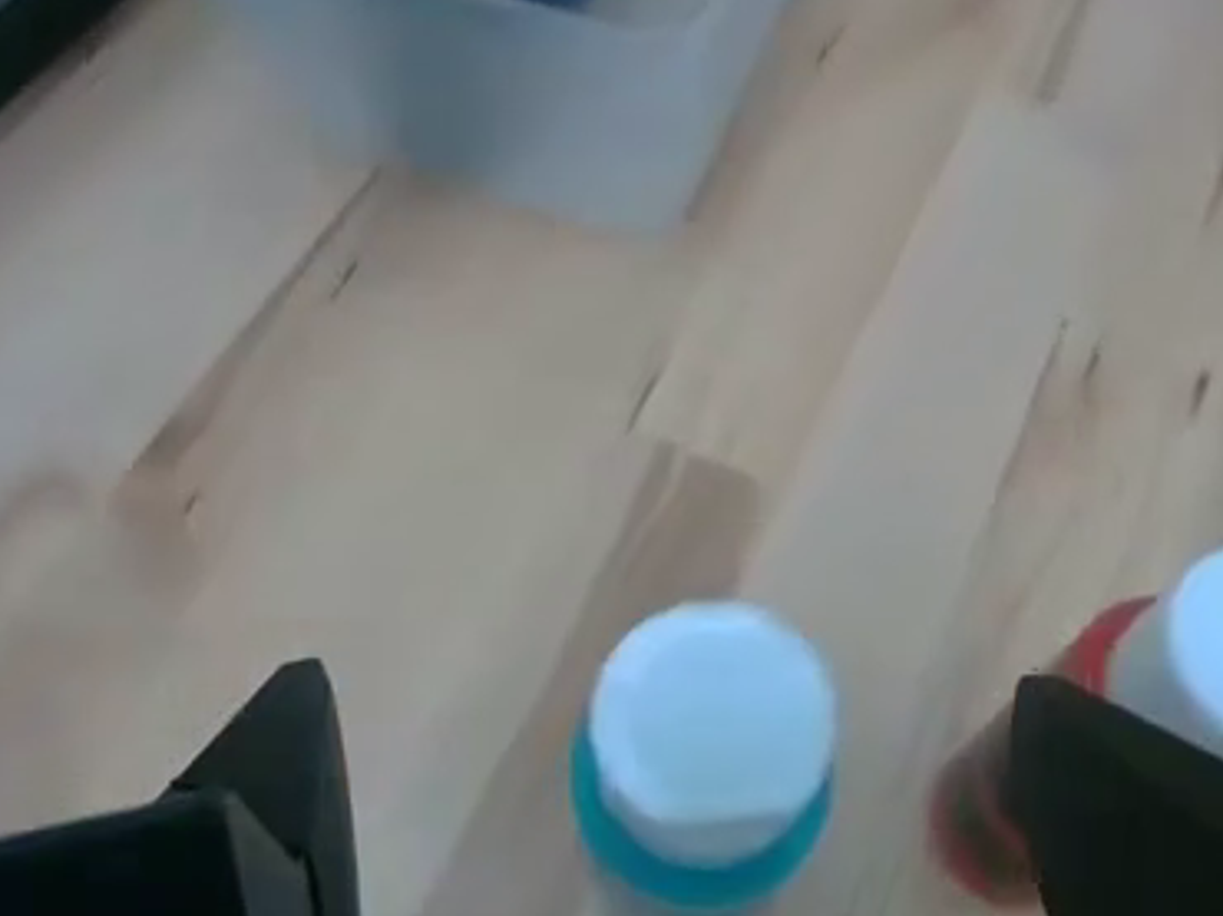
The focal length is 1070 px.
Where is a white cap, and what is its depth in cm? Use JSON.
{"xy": [715, 702], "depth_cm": 11.5}
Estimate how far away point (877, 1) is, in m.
0.32
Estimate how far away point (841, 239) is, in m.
0.27
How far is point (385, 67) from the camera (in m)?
0.24
